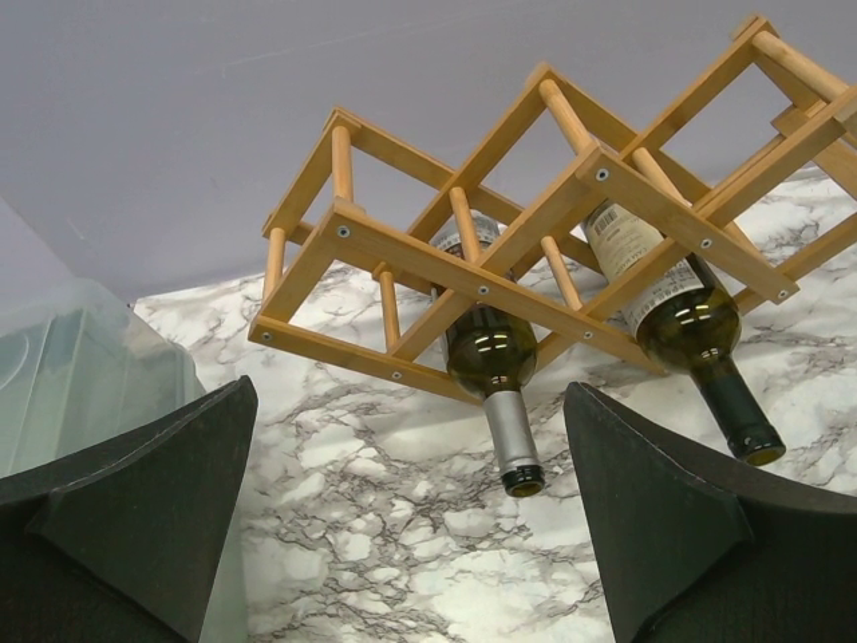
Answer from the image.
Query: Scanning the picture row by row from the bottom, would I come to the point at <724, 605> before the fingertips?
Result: Yes
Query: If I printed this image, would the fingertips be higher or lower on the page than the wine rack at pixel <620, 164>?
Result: Lower
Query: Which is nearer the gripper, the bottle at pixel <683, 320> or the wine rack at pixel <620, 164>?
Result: The wine rack
